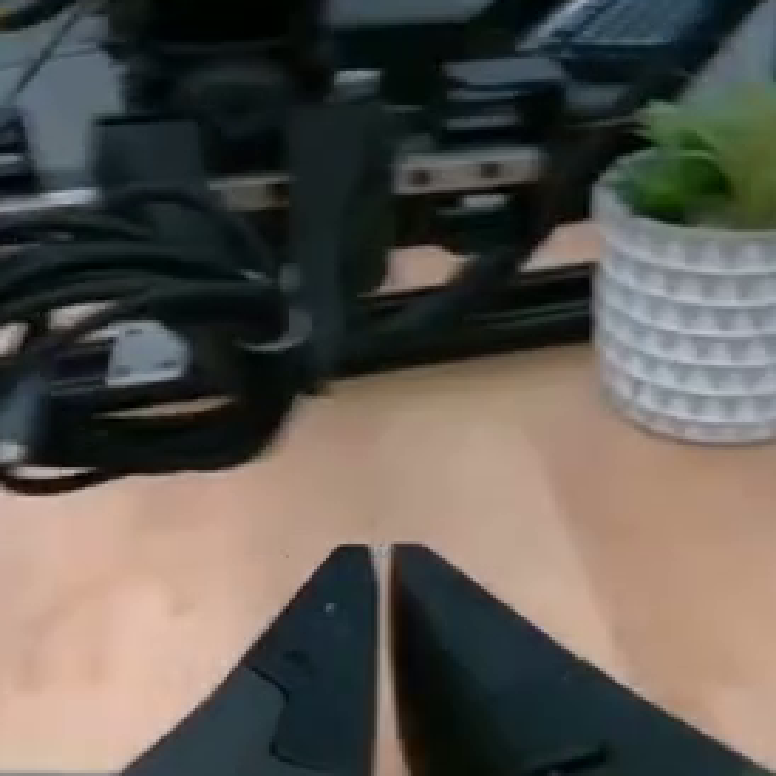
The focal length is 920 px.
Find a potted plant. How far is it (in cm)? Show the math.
Position in the image: (732, 216)
Endpoints: (704, 439), (749, 88)
Size in pixels = sqrt((749 - 704)^2 + (439 - 88)^2) = 354 px
Physical size: about 18.1 cm
Depth = focal length * physical size / size in pixels = 920 * 18.1 / 354 = 47.0 cm
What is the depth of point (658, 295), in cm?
47.5
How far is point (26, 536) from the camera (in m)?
0.54
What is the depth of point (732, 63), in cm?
49.6
